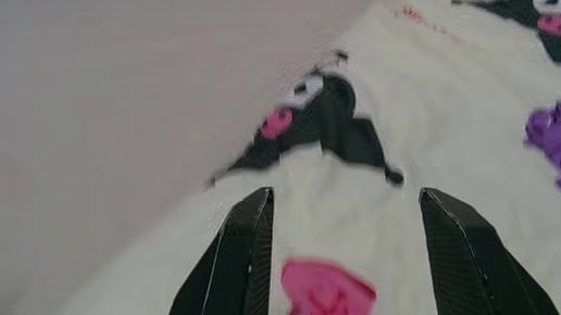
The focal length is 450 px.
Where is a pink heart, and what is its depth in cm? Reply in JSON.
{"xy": [323, 299], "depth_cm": 30.5}
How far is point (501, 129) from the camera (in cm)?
44.4
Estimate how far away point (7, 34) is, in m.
0.79
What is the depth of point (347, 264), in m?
0.33
